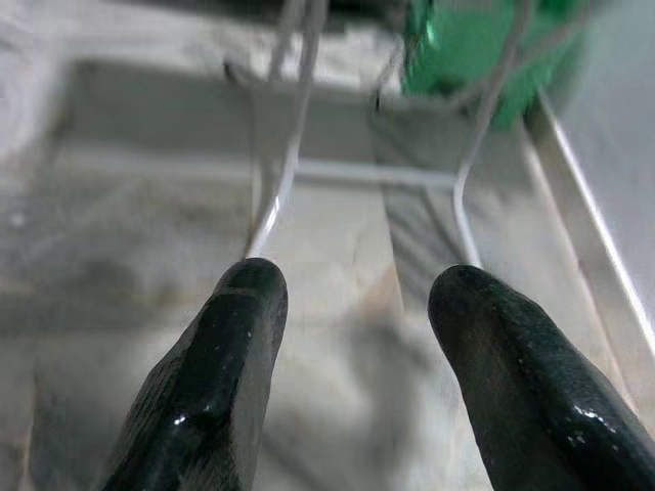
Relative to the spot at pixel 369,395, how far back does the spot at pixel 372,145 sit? 0.272 m
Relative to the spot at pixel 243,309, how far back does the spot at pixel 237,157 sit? 0.817 m
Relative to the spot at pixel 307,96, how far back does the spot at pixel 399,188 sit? 0.287 m
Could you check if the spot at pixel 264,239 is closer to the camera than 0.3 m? no
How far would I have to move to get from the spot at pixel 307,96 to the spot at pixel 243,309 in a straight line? 0.659 m
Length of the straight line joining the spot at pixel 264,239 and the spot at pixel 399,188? 0.370 m
